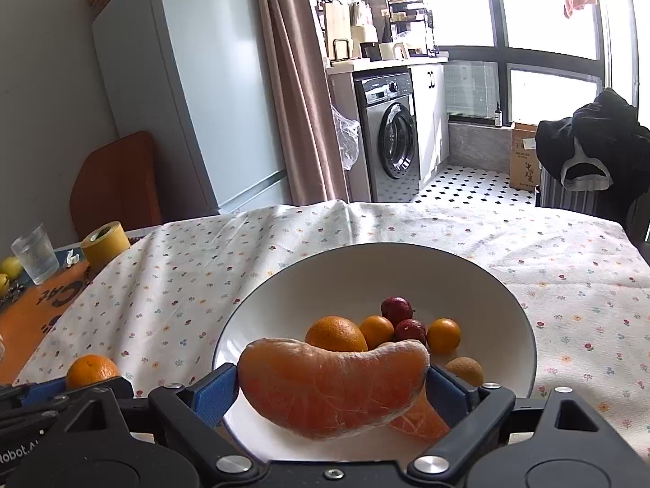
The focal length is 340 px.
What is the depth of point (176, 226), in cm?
50.6
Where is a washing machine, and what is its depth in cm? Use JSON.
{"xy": [385, 99], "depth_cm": 152.4}
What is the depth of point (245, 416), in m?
0.179
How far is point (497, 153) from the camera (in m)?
2.222
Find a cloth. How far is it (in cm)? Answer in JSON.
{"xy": [606, 322], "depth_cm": 21.2}
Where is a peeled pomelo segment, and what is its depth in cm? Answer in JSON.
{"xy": [317, 393], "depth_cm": 11.4}
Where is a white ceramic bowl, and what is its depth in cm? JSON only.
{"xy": [347, 281], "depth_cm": 27.6}
